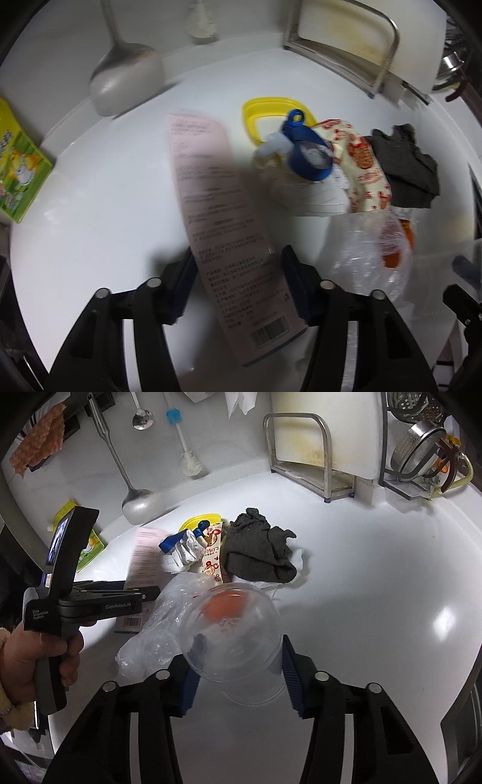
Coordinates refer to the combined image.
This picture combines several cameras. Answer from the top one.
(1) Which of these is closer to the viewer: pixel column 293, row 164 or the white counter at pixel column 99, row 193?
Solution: Pixel column 293, row 164.
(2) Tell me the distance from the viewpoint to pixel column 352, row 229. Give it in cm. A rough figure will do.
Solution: 10 cm.
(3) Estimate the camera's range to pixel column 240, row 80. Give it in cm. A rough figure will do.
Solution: 22 cm.
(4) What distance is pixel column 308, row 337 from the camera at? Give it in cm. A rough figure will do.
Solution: 10 cm.
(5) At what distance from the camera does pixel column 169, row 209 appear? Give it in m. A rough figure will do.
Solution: 0.14 m.
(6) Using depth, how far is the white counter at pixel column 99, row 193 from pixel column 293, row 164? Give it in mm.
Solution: 175 mm.
